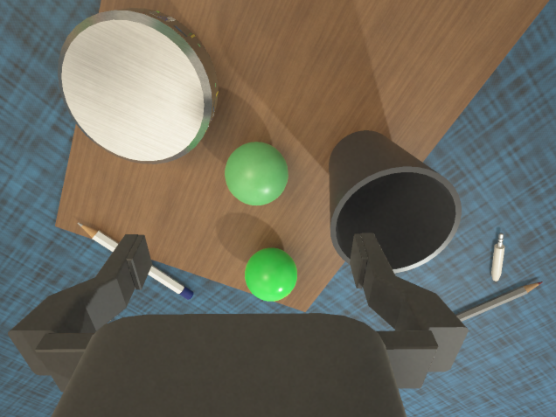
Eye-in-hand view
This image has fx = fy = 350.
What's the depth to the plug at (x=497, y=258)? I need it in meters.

approx. 0.301 m

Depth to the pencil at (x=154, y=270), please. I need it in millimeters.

approx. 301 mm

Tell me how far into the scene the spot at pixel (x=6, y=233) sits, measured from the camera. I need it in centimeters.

approx. 28.8 cm

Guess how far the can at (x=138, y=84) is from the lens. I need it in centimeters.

approx. 19.1 cm

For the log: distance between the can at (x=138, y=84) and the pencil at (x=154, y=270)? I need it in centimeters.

approx. 16.6 cm

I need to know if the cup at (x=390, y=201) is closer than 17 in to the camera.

yes

